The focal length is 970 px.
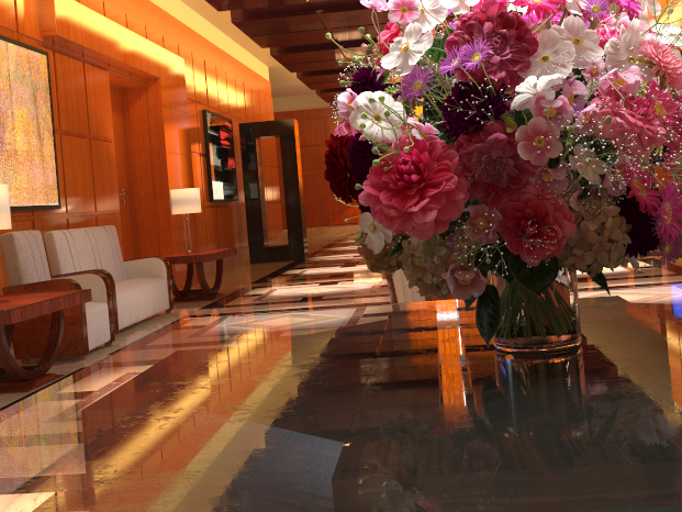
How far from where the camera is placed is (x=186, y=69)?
14307 millimetres

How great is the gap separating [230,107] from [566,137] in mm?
16279

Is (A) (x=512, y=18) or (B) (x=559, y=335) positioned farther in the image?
(B) (x=559, y=335)

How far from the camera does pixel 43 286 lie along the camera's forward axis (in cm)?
702

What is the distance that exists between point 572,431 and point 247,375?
0.64 meters

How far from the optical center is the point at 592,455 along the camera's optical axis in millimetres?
947

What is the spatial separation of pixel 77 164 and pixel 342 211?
1923 cm

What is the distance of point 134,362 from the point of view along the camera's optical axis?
5.86ft

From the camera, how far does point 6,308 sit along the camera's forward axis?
5703 millimetres

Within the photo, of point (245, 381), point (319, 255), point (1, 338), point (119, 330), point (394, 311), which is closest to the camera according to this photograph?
point (245, 381)

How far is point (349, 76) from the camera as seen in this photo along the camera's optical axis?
708 inches

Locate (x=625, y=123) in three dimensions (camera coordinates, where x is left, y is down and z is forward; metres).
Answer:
(-0.38, -0.18, 1.30)

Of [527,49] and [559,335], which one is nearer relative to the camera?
[527,49]

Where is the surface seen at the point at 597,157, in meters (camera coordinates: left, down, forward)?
(-0.37, -0.14, 1.38)

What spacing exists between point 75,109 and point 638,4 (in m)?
8.90

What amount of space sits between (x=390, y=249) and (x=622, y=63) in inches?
19.6

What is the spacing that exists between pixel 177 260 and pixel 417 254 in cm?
937

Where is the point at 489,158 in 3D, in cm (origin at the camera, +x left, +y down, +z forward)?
(-21, -13, 134)

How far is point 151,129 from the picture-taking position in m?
12.4

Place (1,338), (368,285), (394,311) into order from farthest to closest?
(368,285) → (1,338) → (394,311)

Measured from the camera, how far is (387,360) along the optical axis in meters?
1.58

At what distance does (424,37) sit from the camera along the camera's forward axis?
1.34 m

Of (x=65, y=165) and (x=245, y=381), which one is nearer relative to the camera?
(x=245, y=381)
